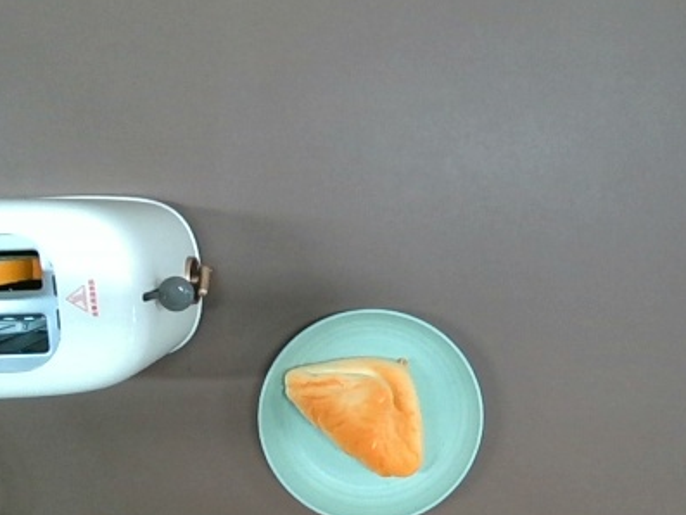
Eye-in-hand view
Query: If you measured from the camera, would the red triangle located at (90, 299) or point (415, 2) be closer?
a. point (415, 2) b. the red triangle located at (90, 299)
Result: b
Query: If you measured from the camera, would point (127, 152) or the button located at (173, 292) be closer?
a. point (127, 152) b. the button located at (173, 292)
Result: b
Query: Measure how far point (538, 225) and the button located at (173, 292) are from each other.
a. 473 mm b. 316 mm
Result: b
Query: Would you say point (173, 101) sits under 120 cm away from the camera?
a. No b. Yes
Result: b
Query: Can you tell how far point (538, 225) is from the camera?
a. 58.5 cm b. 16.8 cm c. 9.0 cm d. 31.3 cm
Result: a
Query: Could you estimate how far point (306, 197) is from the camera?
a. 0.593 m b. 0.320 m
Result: a
